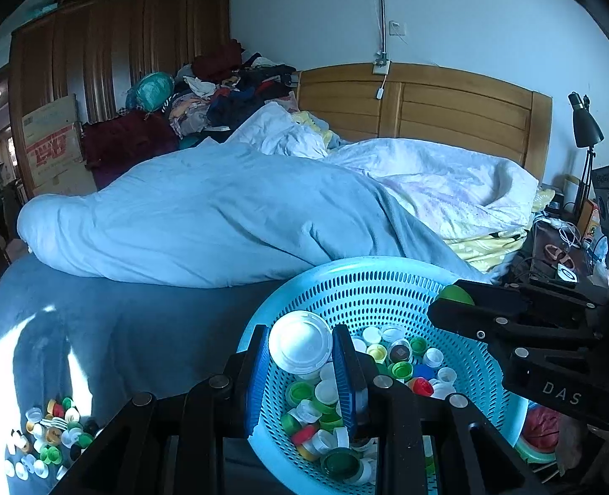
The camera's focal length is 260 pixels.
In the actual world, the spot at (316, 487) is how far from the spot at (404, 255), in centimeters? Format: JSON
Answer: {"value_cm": 42.3}
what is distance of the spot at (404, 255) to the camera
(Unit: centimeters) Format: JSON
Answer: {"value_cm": 47.6}
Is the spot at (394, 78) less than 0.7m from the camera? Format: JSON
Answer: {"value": false}
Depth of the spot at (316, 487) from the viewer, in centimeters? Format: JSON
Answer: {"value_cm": 14.0}
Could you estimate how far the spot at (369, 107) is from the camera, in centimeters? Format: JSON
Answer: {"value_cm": 112.9}
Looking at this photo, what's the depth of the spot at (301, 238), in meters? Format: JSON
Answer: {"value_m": 0.484}
